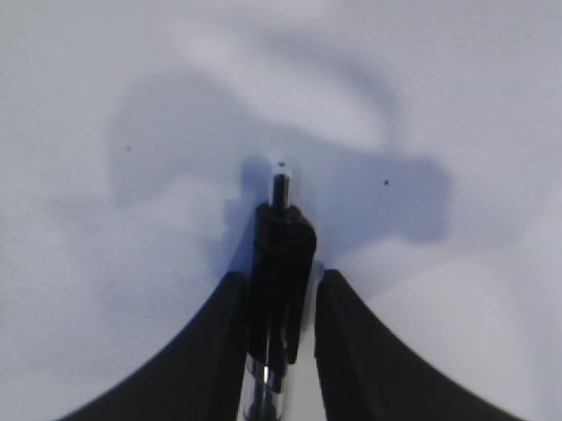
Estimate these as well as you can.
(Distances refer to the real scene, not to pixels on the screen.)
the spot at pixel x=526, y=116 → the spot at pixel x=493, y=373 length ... 8 centimeters
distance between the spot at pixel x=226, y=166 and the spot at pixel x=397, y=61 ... 5 centimeters
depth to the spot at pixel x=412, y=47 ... 10 centimeters
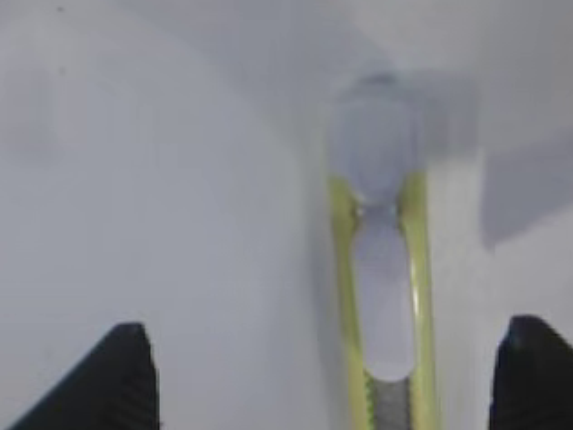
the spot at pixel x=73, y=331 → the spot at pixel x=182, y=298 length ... 2 centimeters
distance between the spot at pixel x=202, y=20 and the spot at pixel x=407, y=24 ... 3 centimeters
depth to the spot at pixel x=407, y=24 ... 14 centimeters
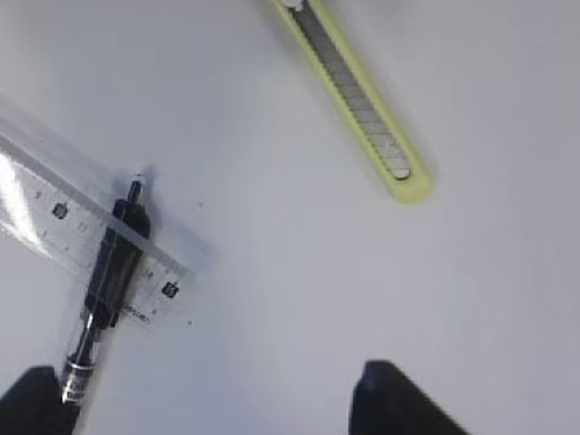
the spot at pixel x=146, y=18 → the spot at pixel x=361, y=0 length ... 8 centimeters
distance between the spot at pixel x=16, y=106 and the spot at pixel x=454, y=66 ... 16 centimeters
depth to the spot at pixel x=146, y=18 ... 28 centimeters
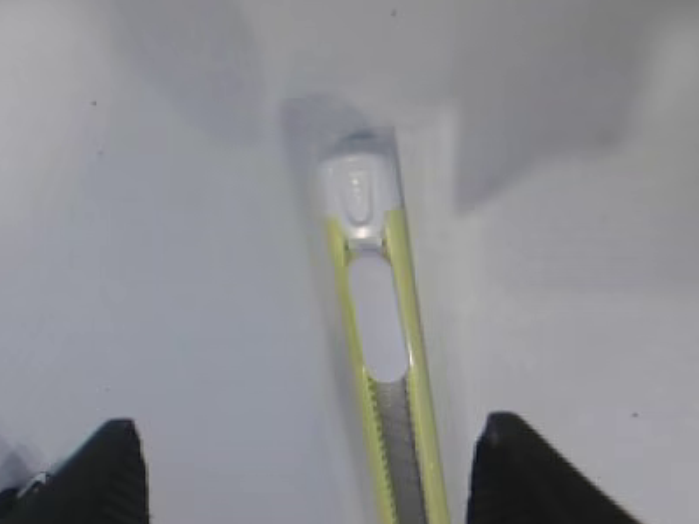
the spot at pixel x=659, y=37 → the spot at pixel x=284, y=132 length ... 7 centimeters
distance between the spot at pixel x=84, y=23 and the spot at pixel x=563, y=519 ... 12 centimeters
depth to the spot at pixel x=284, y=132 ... 17 centimeters
